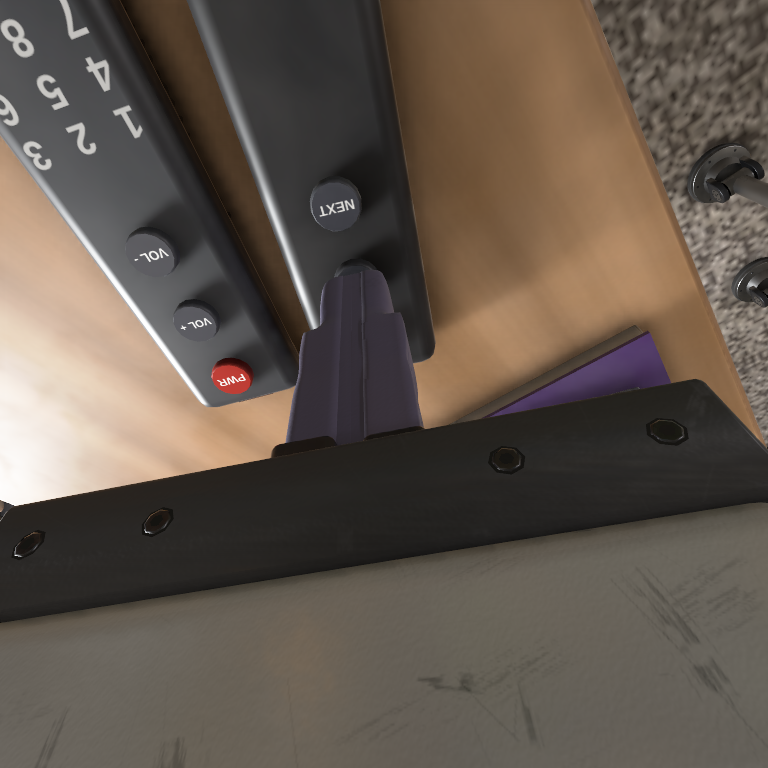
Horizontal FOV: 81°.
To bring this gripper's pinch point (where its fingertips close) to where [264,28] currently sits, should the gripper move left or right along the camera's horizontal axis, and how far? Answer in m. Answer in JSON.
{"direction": "left", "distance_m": 0.022}

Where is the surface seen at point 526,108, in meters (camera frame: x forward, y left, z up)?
(0.143, -0.045, 0.088)

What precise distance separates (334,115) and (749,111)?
3.101 feet

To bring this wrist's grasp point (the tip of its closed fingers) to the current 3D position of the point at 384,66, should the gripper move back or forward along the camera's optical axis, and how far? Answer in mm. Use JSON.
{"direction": "back", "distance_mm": 29}

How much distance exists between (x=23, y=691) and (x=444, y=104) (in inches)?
6.42

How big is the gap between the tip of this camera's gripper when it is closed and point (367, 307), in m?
0.027

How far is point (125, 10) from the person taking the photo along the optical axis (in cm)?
12.3

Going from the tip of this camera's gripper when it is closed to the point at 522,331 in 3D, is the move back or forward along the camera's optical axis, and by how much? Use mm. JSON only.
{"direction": "forward", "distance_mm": 48}

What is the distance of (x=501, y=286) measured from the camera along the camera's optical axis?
18.3cm

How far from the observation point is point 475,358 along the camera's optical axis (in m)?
0.206

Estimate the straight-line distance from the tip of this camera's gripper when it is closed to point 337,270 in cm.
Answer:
1.4

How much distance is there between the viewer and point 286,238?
0.485ft

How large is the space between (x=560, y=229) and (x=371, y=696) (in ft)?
0.552

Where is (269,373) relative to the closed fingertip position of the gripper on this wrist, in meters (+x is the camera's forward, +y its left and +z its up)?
(0.032, 0.038, -0.024)

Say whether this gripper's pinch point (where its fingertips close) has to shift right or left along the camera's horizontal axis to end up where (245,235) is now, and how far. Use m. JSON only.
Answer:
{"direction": "left", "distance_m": 0.042}

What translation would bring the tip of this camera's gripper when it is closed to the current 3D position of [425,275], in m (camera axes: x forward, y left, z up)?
(0.028, -0.025, 0.015)

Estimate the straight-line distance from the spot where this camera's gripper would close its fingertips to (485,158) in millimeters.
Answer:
64

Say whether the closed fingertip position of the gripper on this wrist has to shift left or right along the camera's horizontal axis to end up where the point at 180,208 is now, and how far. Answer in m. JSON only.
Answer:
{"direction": "left", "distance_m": 0.055}

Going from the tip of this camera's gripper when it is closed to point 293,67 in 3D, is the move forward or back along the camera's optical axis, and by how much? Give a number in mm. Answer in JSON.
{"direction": "back", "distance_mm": 32}

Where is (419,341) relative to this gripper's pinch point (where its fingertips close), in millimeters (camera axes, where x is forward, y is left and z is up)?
(26, -22, -11)
